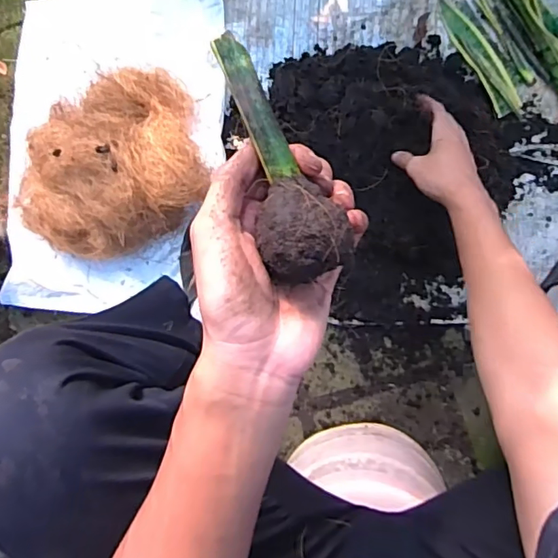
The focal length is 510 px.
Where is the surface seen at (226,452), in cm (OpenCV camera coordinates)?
(-2.8, 8.8, 27.5)

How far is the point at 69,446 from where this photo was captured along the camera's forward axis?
295mm

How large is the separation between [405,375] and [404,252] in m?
0.187

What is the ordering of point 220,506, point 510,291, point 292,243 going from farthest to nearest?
1. point 510,291
2. point 220,506
3. point 292,243

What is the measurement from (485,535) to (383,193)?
1.401 feet

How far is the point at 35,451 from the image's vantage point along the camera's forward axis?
28.9 cm

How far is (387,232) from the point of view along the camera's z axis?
2.323 ft

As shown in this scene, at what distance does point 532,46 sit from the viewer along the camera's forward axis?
2.264 ft

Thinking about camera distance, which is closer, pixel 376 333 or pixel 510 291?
pixel 510 291

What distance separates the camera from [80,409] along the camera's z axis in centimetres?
30.3

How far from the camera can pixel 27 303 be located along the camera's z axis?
819mm

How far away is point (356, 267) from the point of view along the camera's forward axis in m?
0.736

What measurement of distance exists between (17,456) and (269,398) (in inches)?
5.64

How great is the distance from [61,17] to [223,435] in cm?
78.1

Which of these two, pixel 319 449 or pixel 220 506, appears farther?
pixel 319 449

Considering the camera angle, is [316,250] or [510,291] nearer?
[316,250]

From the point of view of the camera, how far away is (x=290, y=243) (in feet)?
0.815

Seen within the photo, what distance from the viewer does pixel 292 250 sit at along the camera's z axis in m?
0.249

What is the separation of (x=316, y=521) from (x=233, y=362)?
11.75 inches

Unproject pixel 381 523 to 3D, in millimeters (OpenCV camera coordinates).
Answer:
(94, 224, 504)

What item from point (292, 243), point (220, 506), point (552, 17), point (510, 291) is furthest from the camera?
point (552, 17)

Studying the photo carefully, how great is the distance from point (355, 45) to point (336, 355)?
1.525 ft

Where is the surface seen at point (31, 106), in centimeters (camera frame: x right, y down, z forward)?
(-40.0, -28.1, 79.2)
